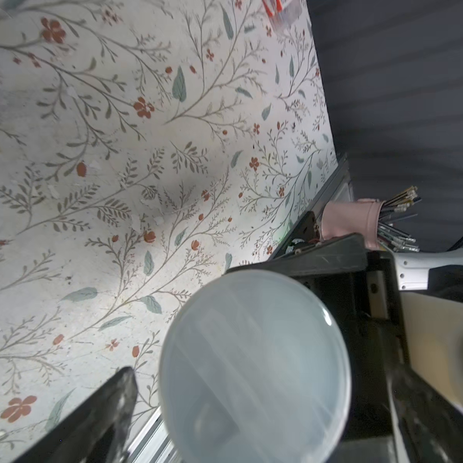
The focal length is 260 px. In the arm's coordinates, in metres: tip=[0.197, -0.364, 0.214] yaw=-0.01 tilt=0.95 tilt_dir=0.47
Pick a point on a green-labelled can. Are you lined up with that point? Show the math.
Green-labelled can: pixel (253, 369)
Where the gripper would land if lowered straight down: (252, 377)
Gap right in the picture ≈ 0.002 m
Gap up in the picture ≈ 0.002 m
Picture right, in the arm's axes = (cos(yaw), sin(yaw)) = (cos(-0.01), sin(-0.01)) = (1.000, -0.010)
Picture up, in the arm's axes = (-sin(yaw), cos(yaw)) = (0.010, 1.000)
Move = gap right × picture right + gap up × picture up = 0.002 × (1.000, -0.010) + 0.002 × (0.010, 1.000) = (0.002, 0.002) m
New position = tip + move = (0.197, -0.364) + (0.002, 0.002) = (0.199, -0.362) m
Distance to move = √(0.002² + 0.002²) = 0.003 m
Lined up (within 0.02 m)? 0.003 < 0.02, so yes
